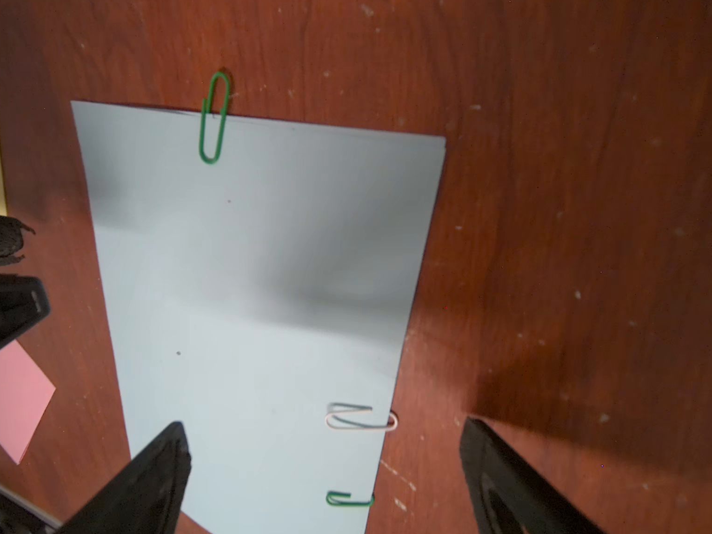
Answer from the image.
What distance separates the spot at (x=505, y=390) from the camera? approximately 0.103 metres
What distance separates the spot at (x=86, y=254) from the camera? approximately 0.143 metres
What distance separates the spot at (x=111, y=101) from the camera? approximately 0.112 metres
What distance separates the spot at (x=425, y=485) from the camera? approximately 0.124 metres
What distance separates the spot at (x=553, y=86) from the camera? approximately 0.077 metres
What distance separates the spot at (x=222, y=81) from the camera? approximately 0.098 metres
